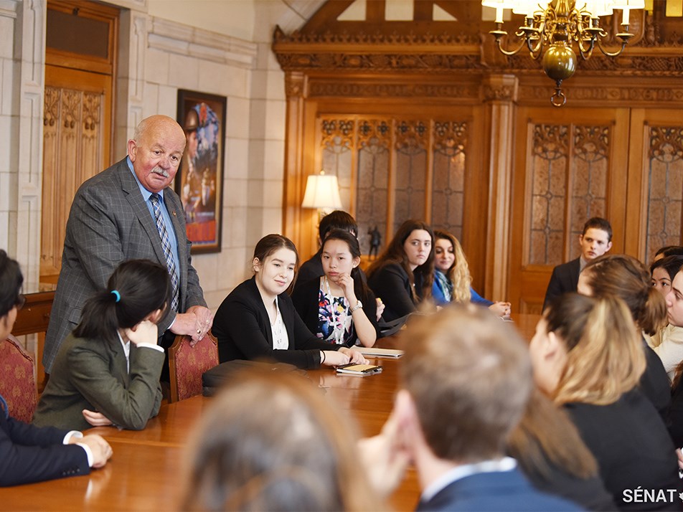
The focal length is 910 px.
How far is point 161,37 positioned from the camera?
656cm

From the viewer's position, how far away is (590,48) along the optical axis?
4652 millimetres

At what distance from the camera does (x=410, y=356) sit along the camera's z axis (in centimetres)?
125

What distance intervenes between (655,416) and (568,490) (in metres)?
0.62

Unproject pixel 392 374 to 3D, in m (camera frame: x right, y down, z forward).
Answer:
(0.20, 0.48, 3.67)

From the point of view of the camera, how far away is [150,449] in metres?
2.41

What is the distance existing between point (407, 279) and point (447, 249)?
52 centimetres

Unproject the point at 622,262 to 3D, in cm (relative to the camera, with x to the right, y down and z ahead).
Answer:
(83, 2, 267)

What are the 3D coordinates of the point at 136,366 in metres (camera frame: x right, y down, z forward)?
(-0.60, 0.32, 2.65)

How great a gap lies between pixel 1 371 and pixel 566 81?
5.43 metres

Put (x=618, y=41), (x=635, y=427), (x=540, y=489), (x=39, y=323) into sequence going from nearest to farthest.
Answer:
(x=540, y=489) → (x=635, y=427) → (x=39, y=323) → (x=618, y=41)

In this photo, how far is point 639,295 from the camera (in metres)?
2.60

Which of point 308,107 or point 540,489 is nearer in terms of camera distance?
point 540,489

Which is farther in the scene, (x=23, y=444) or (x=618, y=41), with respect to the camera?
(x=618, y=41)

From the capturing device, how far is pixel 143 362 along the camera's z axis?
2.64 meters

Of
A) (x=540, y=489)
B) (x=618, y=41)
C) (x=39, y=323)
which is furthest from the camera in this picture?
(x=618, y=41)

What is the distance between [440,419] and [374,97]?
6.51 m

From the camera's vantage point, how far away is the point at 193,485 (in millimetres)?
1015

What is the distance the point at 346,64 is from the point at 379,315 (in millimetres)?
3216

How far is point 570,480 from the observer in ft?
5.28

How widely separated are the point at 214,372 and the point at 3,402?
963mm

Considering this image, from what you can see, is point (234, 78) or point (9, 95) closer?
point (9, 95)

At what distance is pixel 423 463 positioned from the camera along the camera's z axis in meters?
1.28
